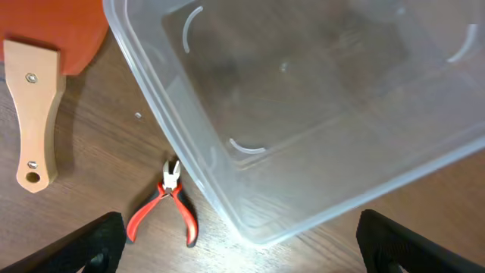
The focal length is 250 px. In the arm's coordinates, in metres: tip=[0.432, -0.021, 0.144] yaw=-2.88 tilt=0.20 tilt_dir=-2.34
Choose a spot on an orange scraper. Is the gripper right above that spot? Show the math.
Orange scraper: pixel (53, 29)
Where the gripper would land: (214, 116)
Gap right in the image ≈ -0.120 m
Gap up in the image ≈ 0.075 m
Image right, in the arm's axes = (cos(yaw), sin(yaw)) = (cos(-2.88), sin(-2.88)) = (-0.966, -0.259)
Image up, in the arm's axes = (-sin(yaw), cos(yaw)) = (0.259, -0.966)
Move = gap right * image right + gap up * image up = -0.120 * (-0.966, -0.259) + 0.075 * (0.259, -0.966) = (0.135, -0.041) m
Goal = tip + move = (0.432, -0.021) + (0.135, -0.041) = (0.567, -0.062) m
Length of the move = sqrt(0.135^2 + (-0.041)^2) = 0.141 m
Lined up (within 0.02 m)? 0.141 >= 0.02, so no
